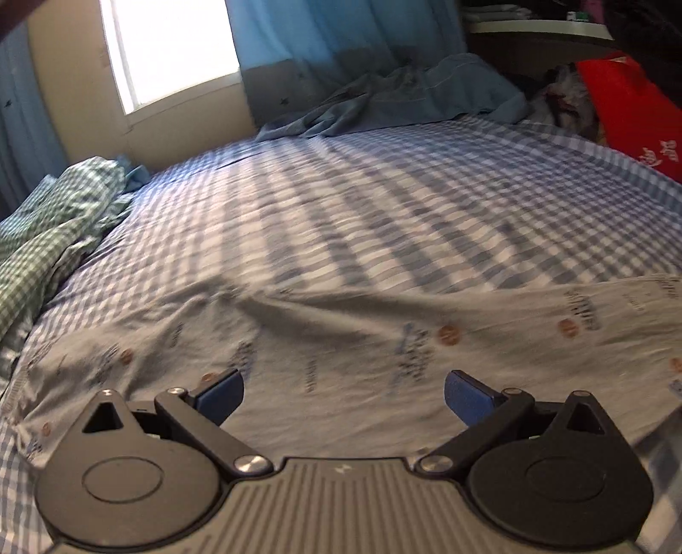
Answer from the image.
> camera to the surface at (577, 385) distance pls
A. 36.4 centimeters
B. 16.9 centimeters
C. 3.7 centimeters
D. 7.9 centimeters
B
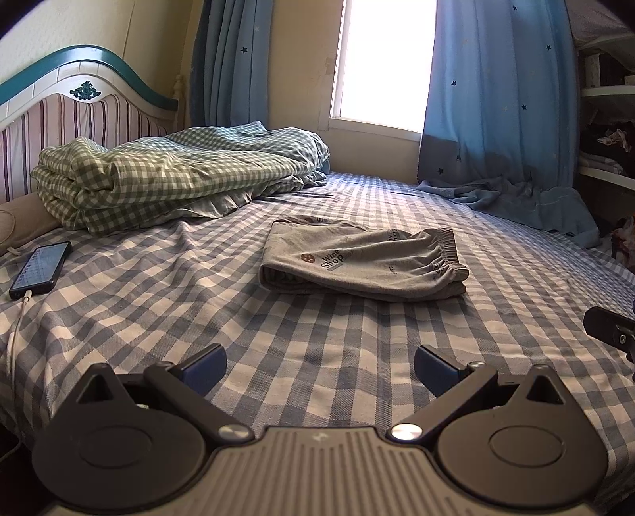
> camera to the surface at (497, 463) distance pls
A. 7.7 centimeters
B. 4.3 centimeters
B
